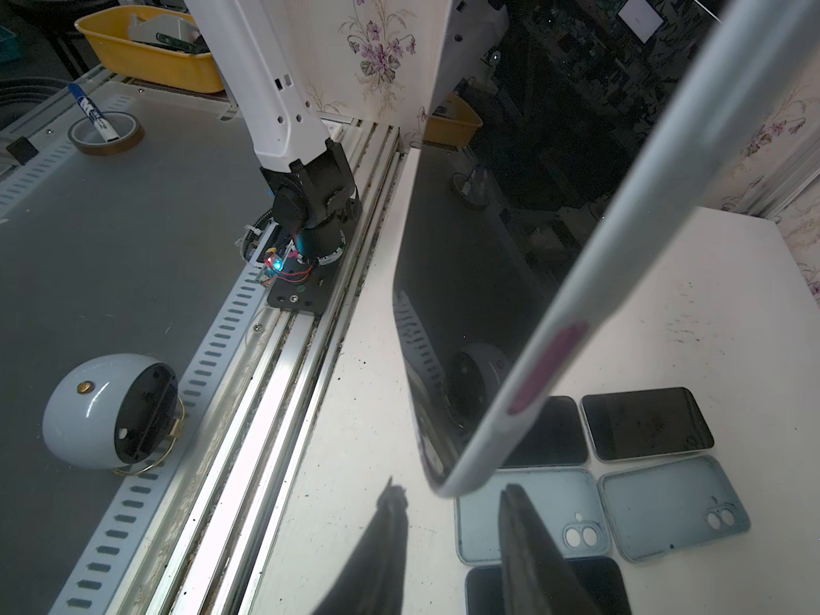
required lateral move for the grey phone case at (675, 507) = right
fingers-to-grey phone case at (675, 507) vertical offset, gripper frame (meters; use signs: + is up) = -0.26
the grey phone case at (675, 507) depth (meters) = 0.37
